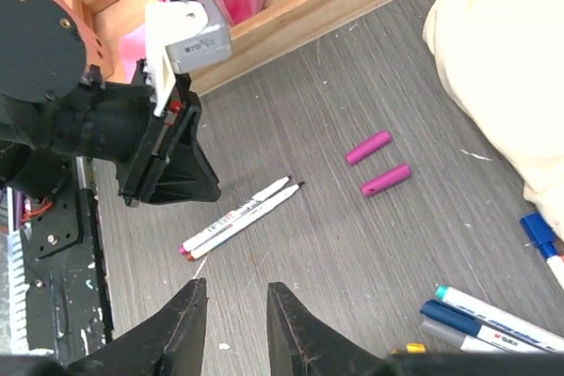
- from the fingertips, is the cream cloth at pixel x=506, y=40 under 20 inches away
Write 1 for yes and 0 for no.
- 1
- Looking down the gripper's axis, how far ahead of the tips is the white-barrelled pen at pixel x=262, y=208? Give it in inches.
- 7.8 inches
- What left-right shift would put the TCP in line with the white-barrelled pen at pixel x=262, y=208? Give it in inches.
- 0.9 inches to the right
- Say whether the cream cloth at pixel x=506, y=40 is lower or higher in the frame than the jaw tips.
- higher
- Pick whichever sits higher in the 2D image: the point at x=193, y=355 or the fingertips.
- the fingertips
